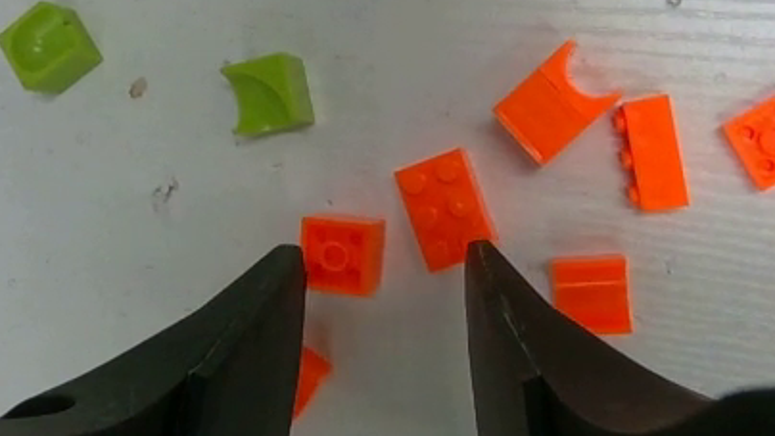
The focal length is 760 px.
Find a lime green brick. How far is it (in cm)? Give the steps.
Position in the image: (50, 50)
Endpoints: (25, 13), (72, 84)
Span in the image = sqrt((72 - 25)^2 + (84 - 13)^2) = 85 px
Physical span: about 2.0 cm
Distance from the camera = focal length * physical span / span in the image = 760 * 2.0 / 85 = 17.9 cm
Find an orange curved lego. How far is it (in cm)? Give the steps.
Position in the image: (545, 112)
Endpoints: (531, 75), (582, 131)
Span in the image = sqrt((582 - 531)^2 + (131 - 75)^2) = 76 px
Physical span: about 1.5 cm
Distance from the camera = focal length * physical span / span in the image = 760 * 1.5 / 76 = 15.0 cm
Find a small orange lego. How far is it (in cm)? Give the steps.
Position in the image: (438, 189)
Endpoints: (410, 223), (481, 197)
Span in the image = sqrt((481 - 410)^2 + (223 - 197)^2) = 76 px
Physical span: about 1.6 cm
Distance from the camera = focal length * physical span / span in the image = 760 * 1.6 / 76 = 16.0 cm
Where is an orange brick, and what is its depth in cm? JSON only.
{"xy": [587, 285], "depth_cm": 16.4}
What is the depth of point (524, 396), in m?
0.075
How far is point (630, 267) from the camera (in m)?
0.166
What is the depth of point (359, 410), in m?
0.179
